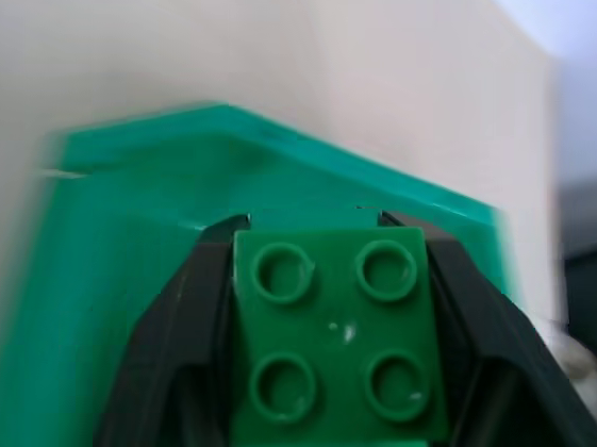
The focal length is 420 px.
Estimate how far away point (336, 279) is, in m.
0.068
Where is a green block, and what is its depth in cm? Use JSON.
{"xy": [335, 350], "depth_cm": 6.4}
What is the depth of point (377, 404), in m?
0.060
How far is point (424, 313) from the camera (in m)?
0.066
